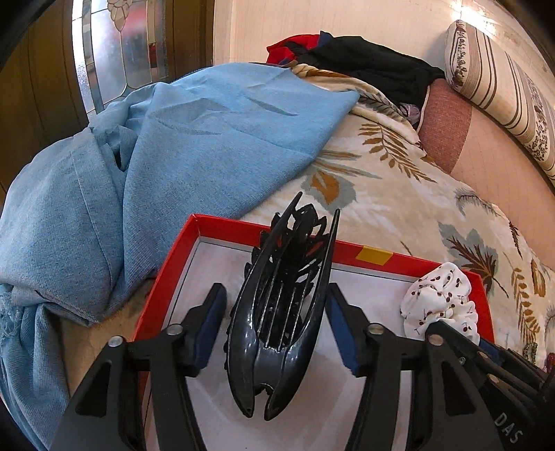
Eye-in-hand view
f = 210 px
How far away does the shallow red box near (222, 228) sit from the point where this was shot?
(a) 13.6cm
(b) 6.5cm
(a) 13.6cm
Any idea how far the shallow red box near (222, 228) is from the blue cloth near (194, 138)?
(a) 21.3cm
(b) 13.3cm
(b) 13.3cm
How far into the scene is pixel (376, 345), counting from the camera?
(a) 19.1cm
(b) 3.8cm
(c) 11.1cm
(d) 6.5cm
(d) 6.5cm
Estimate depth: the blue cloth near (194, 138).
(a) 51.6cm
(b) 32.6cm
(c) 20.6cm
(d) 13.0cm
(c) 20.6cm
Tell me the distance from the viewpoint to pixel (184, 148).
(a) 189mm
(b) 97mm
(a) 189mm
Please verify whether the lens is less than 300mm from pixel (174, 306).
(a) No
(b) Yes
(b) Yes
